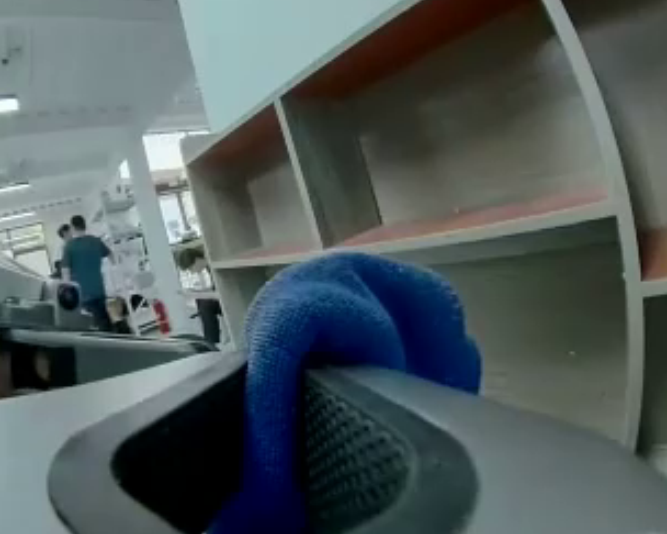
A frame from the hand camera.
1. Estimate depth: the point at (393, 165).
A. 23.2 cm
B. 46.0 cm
B. 46.0 cm
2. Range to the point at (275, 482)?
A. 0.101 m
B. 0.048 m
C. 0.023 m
A. 0.101 m
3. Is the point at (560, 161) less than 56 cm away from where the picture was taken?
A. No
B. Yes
B. Yes
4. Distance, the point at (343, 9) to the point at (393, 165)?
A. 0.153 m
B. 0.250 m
B. 0.250 m
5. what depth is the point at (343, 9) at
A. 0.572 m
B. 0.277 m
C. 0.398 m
C. 0.398 m
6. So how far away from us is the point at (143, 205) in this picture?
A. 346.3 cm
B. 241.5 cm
A. 346.3 cm
